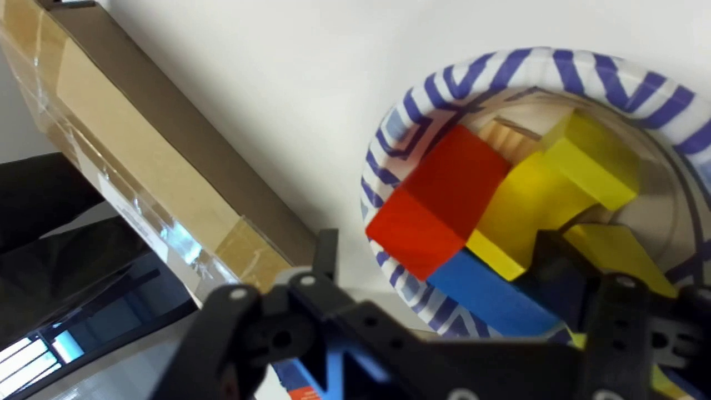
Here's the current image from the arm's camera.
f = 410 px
What distance is the spot at <642, 284> from the camera at? Round it. Answer: About 12cm.
Could you estimate how far the bowl at <566, 67> is from the camera? Round it. Answer: About 12cm.
I'm trying to figure out if the spot at <290, 154> or the blue block at <489, 294> is closer to the camera. Which? Answer: The blue block at <489, 294>.
How far into the scene is the red block at <444, 194>, counting from the camera? Round it. Answer: About 15cm.
Camera distance of the spot at <602, 240>? Round it. Answer: About 15cm.
